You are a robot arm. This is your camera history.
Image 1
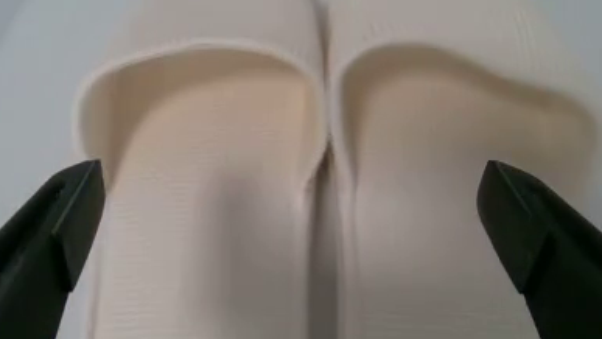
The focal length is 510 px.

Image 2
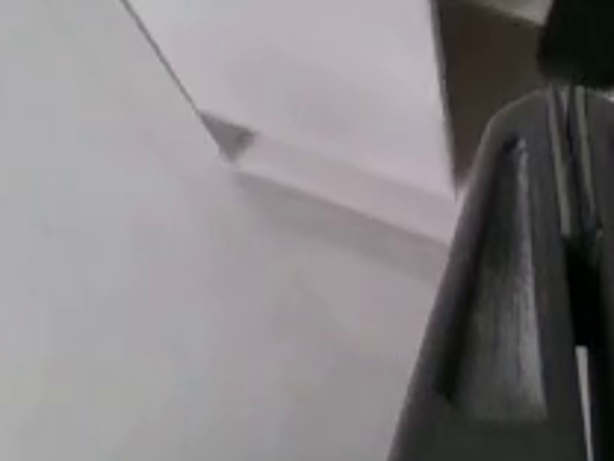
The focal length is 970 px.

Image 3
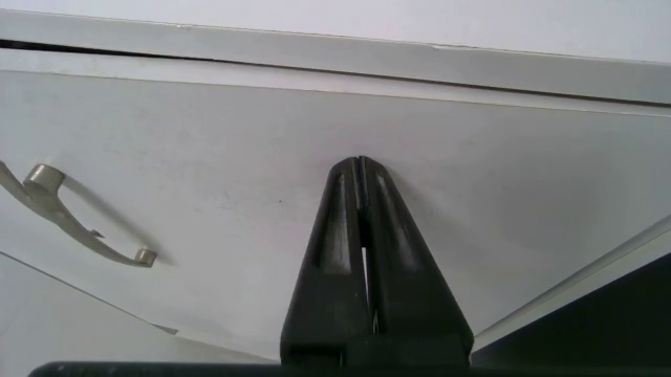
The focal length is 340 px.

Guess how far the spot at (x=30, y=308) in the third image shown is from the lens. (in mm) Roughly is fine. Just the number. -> 918
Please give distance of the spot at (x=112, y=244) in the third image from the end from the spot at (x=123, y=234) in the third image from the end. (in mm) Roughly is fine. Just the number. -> 6
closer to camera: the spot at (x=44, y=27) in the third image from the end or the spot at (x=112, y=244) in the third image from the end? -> spot at (x=112, y=244) in the third image from the end
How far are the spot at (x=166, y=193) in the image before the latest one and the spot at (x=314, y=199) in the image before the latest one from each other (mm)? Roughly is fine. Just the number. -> 176
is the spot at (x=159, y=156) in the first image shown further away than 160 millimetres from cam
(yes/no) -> Yes.
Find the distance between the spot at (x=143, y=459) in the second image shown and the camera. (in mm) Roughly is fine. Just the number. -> 1070
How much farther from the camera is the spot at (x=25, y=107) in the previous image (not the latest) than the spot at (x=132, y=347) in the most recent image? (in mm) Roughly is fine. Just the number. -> 354
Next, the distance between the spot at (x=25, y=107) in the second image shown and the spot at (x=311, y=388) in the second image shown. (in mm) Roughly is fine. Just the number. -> 489
